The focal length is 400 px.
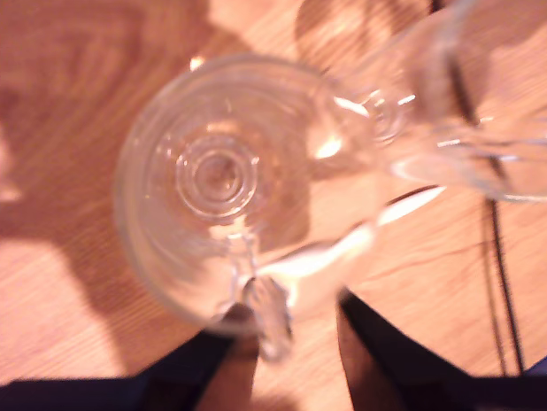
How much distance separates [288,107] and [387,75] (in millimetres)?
58

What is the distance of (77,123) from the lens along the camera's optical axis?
0.600 ft

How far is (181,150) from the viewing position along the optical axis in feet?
0.63

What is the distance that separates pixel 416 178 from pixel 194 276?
0.13m

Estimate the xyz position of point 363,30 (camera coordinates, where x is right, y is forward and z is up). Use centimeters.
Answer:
(4.6, 20.8, 9.0)

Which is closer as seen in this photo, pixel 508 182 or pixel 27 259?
pixel 27 259

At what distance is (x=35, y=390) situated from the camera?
2.27 inches

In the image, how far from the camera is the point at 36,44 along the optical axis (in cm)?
17.6

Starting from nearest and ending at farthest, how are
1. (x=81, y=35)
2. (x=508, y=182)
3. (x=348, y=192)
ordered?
(x=81, y=35)
(x=348, y=192)
(x=508, y=182)

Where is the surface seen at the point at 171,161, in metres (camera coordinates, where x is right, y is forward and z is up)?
(-0.048, 0.193, 0.021)

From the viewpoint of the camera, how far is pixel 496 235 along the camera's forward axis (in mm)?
244

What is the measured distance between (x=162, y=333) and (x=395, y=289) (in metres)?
0.13

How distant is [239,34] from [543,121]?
0.19 meters

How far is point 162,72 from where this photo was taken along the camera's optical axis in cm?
18.8

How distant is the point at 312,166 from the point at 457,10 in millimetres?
117

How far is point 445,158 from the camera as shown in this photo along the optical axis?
0.23 metres

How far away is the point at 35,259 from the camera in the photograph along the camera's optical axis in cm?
18.5

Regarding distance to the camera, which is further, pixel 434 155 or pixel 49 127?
pixel 434 155

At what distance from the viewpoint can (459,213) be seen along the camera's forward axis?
23.7 cm

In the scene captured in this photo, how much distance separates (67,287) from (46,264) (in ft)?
0.05

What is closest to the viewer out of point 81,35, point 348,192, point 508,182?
point 81,35

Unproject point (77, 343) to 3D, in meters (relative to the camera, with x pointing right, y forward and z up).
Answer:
(-0.093, 0.194, -0.066)

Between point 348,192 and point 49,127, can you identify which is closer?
point 49,127
